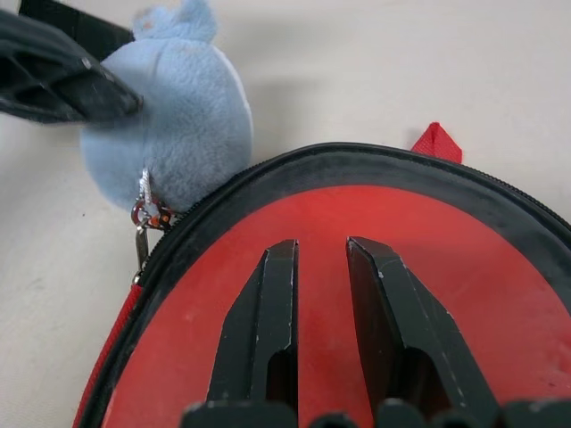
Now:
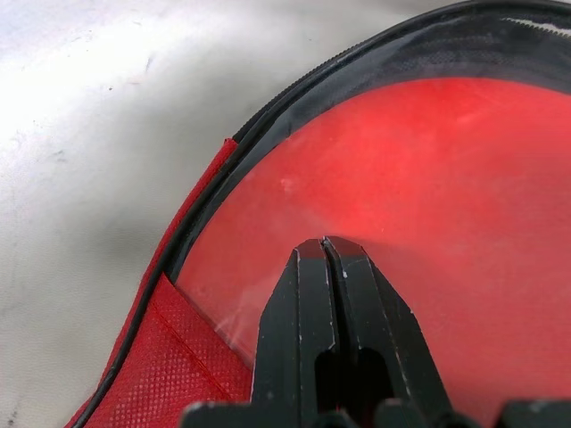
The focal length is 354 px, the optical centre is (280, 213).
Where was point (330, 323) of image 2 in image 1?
on the gripper
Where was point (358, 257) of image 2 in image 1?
on the gripper
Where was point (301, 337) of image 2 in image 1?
on the gripper
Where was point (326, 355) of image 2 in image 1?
on the gripper
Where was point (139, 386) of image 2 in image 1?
out of view
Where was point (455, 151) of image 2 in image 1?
hidden
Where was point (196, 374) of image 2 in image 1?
out of view
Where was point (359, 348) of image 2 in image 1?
on the gripper
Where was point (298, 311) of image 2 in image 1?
on the gripper
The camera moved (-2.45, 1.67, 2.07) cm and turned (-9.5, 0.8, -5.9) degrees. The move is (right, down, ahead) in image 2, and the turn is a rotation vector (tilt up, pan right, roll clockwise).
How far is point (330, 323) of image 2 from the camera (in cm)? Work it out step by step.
In image 1: it moves with the camera, so can't triangulate
Estimated depth ~ 6.5 cm
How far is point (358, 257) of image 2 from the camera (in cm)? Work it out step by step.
In image 1: it moves with the camera, so can't triangulate
Estimated depth ~ 8.0 cm
